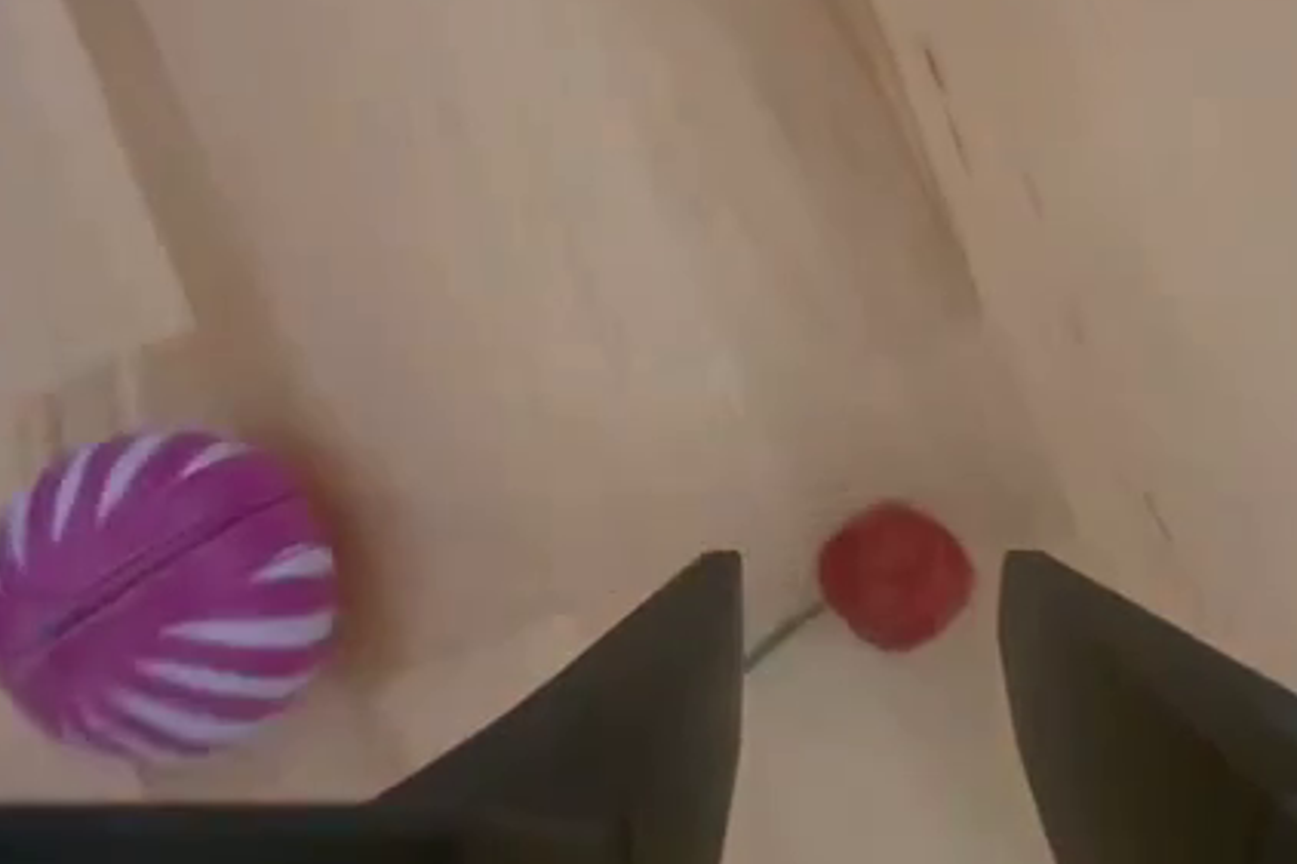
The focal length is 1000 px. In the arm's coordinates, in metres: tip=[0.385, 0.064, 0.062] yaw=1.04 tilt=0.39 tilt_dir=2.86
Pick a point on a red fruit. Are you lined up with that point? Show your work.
Red fruit: pixel (898, 576)
Spot straight below the gripper: (889, 527)
Offset right in the picture: about 0.001 m
Offset up in the picture: about -0.008 m
Picture right, in the arm's axes = (cos(yaw), sin(yaw)) = (cos(1.04), sin(1.04)) = (0.506, 0.862)
Picture up, in the arm's axes = (-sin(yaw), cos(yaw)) = (-0.862, 0.506)
Move = offset right * picture right + offset up * picture up = 0.001 * (0.506, 0.862) + (-0.008) * (-0.862, 0.506) = (0.007, -0.003) m
Goal = tip + move = (0.385, 0.064) + (0.007, -0.003) = (0.392, 0.061) m
Length of the move = sqrt(0.007^2 + (-0.003)^2) = 0.008 m
Lined up (within 0.02 m)? 0.008 < 0.02, so yes
